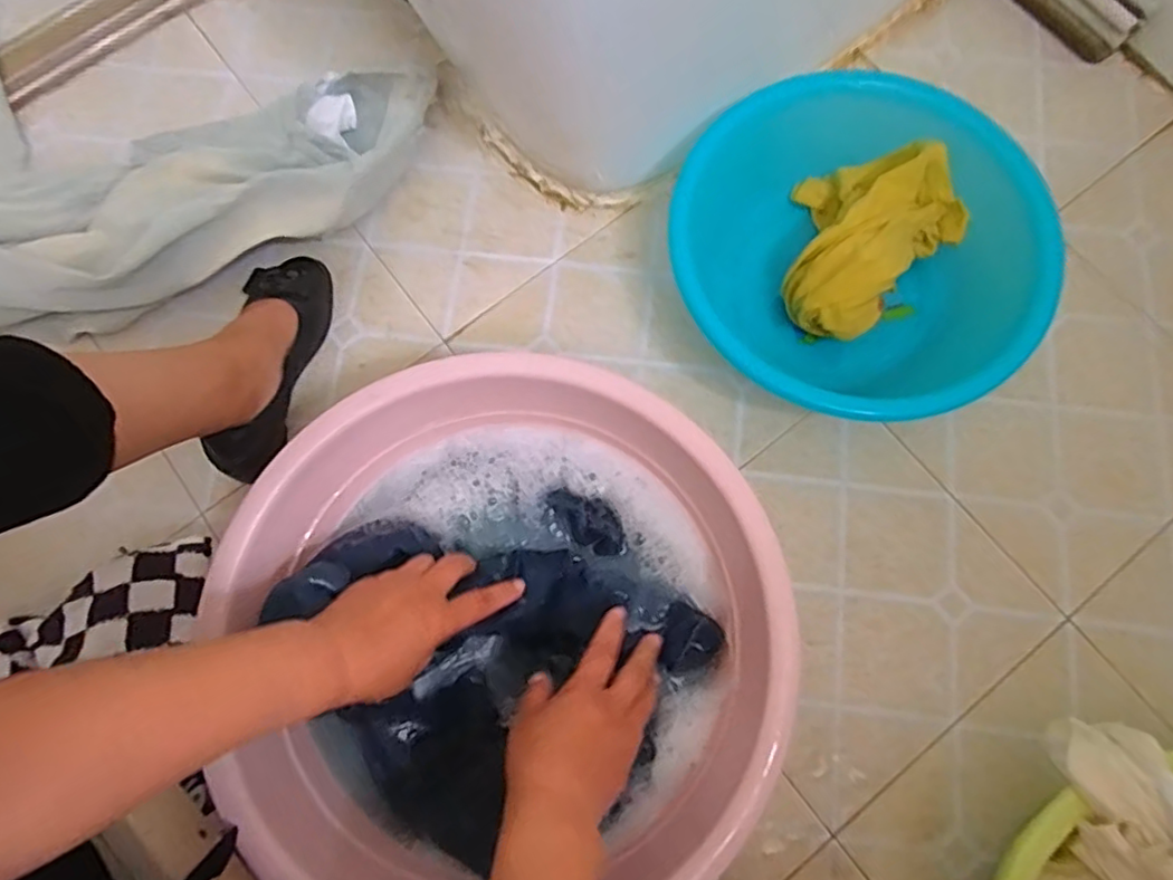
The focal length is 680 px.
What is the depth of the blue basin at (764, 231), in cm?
68.0
